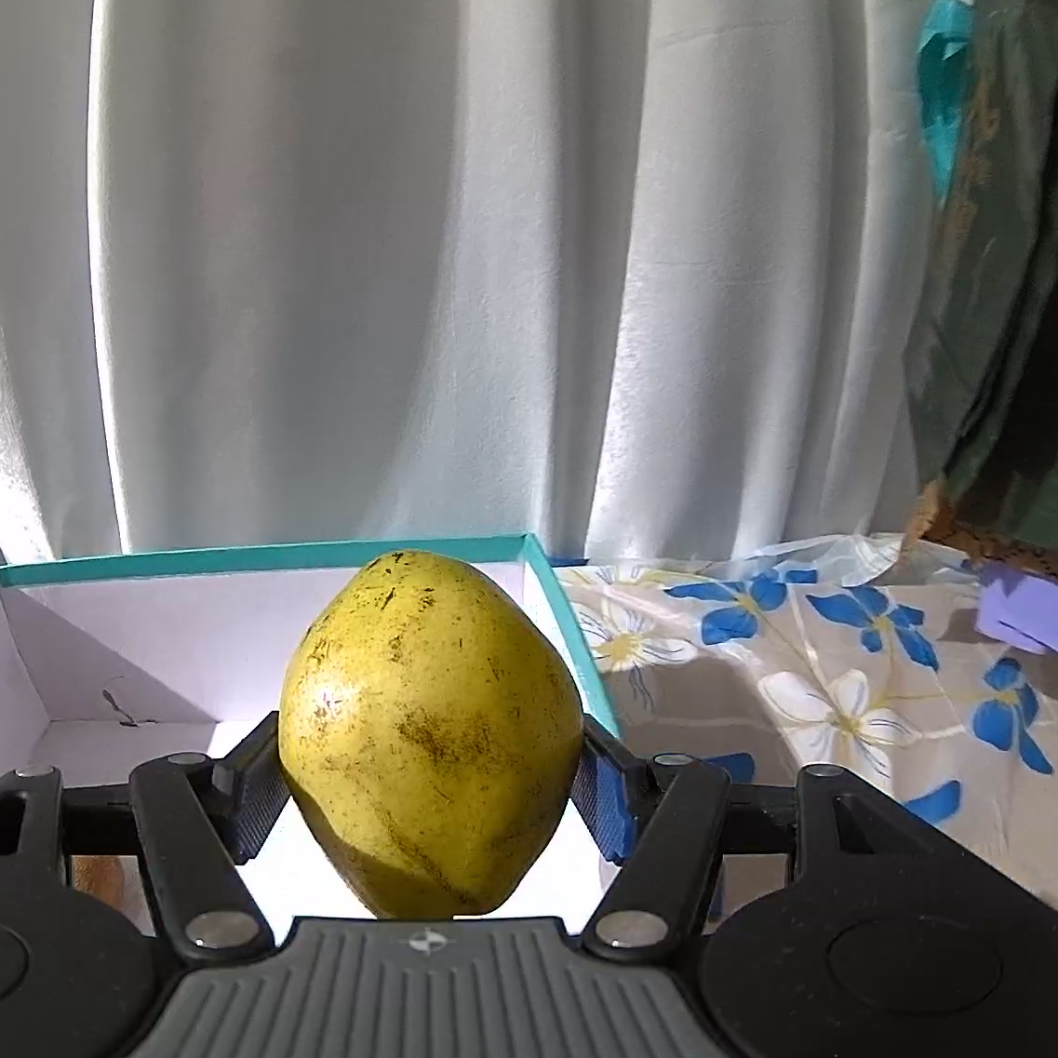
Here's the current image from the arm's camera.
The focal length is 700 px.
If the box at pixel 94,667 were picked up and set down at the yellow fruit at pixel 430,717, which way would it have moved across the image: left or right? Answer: Right.
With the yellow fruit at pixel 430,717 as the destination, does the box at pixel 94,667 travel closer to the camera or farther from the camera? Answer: Closer.
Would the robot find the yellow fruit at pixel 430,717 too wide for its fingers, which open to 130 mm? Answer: No.
